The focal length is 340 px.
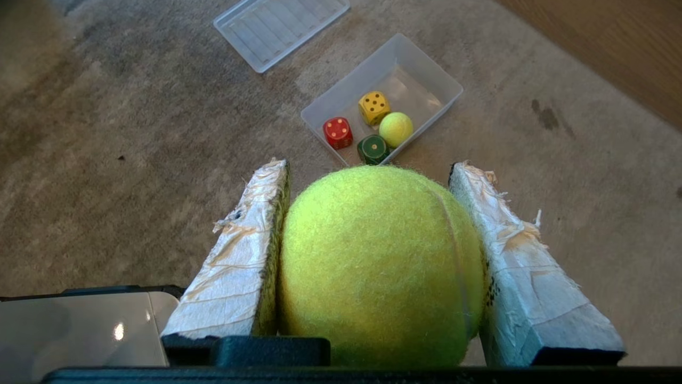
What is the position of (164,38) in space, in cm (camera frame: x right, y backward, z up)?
(-41.3, -79.9, 36.6)

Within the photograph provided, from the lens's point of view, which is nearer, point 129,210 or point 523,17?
point 129,210

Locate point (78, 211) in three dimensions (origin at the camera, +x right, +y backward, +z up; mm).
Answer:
(-542, -704, -36)

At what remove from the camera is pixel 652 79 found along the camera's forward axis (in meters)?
0.735

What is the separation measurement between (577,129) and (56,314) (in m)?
0.930

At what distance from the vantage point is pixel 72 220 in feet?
2.296

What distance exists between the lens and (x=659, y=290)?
0.633m

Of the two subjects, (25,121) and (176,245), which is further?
(25,121)

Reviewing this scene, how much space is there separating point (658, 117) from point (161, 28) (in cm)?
113.4

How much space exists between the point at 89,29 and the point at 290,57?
1.637 feet

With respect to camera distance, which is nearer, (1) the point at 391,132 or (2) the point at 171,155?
(1) the point at 391,132

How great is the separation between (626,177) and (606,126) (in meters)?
0.113

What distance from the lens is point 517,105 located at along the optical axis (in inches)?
28.37

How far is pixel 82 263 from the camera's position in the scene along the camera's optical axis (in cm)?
67.8

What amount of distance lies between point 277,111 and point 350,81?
0.171 metres

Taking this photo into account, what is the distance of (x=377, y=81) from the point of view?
0.738 m

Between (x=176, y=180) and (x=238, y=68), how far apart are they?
0.940 ft

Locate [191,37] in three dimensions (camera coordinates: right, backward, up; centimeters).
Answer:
(-34.8, -79.5, 36.7)

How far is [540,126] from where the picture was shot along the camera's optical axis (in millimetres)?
708

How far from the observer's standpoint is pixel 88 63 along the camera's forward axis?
791 mm

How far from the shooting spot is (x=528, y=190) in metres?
0.675
